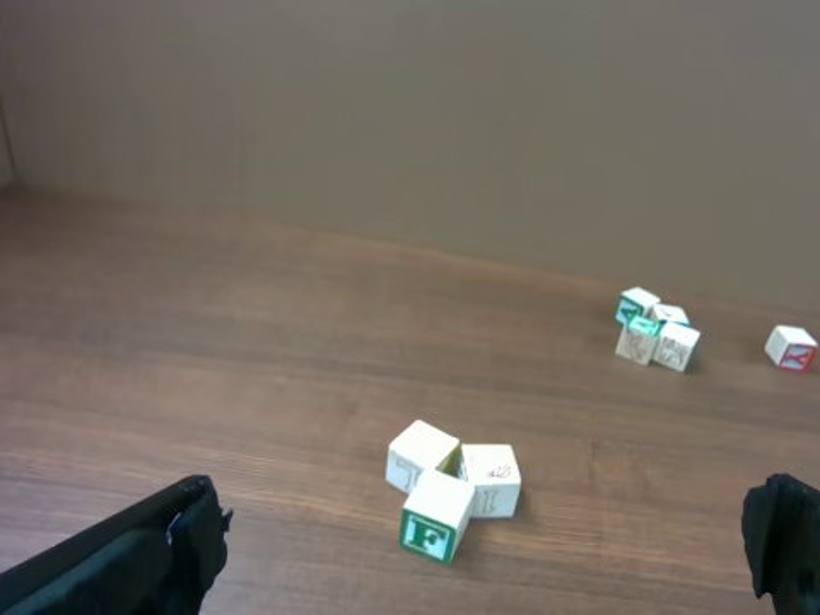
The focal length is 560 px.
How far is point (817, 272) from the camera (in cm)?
61.6
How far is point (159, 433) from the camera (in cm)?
32.8
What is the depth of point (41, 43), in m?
0.540
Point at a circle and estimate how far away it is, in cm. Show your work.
Position in the image: (451, 487)
Opposite edges: (420, 553), (450, 477)
Size in the image = √((450 - 420)² + (553 - 477)²) = 82 px
Actual size ≈ 4.0 cm
Depth = focal length · actual size / size in the image = 560 · 4.0 / 82 = 27.3 cm
